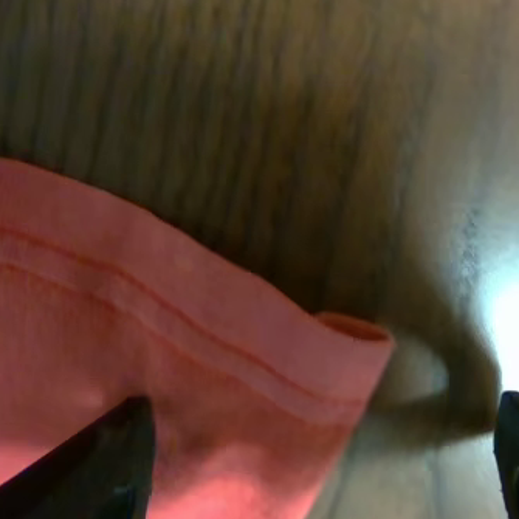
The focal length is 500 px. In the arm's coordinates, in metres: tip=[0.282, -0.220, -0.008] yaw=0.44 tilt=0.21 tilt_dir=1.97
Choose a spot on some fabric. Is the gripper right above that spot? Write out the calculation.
Fabric: at (31, 305)
Spot straight below the gripper: (319, 431)
Offset right in the picture ≈ -0.054 m
Offset up in the picture ≈ 0.024 m
Picture right, in the arm's axes = (cos(yaw), sin(yaw)) = (cos(0.44), sin(0.44)) = (0.905, 0.426)
Picture up, in the arm's axes = (-sin(yaw), cos(yaw)) = (-0.426, 0.905)
Move = offset right × picture right + offset up × picture up = -0.054 × (0.905, 0.426) + 0.024 × (-0.426, 0.905) = (-0.059, -0.001) m
Target = tip + move = (0.282, -0.220) + (-0.059, -0.001) = (0.223, -0.221) m
Distance to move = √((-0.059)² + (-0.001)²) = 0.059 m
Lined up (within 0.02 m)? 0.059 ≥ 0.02, so no
